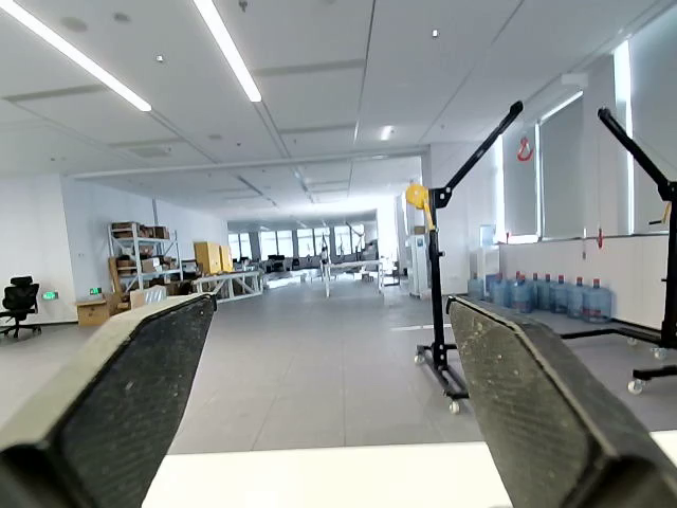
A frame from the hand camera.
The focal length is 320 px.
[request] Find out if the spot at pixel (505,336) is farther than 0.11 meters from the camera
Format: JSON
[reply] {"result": false}
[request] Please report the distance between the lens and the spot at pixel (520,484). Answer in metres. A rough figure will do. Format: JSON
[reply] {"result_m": 0.06}
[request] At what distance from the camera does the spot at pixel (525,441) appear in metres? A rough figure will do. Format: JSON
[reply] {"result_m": 0.06}
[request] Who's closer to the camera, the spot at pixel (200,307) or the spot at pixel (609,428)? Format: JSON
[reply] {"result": "spot at pixel (609,428)"}
